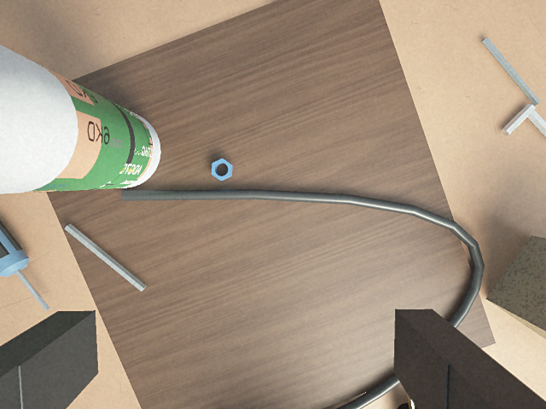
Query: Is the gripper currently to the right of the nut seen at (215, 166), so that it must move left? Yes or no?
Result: yes
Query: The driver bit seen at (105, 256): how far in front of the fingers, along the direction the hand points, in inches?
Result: Approx. 4.2 inches.
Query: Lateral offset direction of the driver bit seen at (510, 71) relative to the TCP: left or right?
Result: Easy: right.
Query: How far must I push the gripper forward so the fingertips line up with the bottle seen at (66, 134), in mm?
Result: 9 millimetres ahead.
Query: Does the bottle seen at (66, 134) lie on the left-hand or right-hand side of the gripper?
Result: I'd say left.
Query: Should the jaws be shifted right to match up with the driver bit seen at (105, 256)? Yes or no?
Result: no
